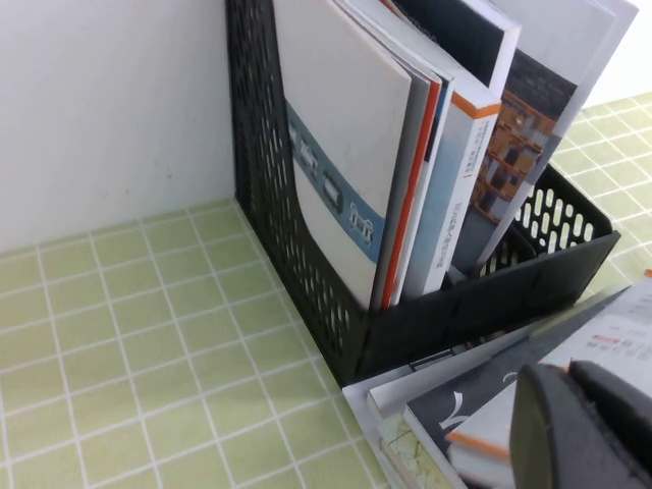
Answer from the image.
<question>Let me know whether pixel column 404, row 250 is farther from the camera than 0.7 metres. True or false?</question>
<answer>False.</answer>
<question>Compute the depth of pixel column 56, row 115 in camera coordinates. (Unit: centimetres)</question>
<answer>About 54.2 centimetres.</answer>
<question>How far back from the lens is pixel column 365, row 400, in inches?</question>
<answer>20.0 inches, roughly.</answer>
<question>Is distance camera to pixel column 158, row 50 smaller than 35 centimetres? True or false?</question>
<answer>False.</answer>
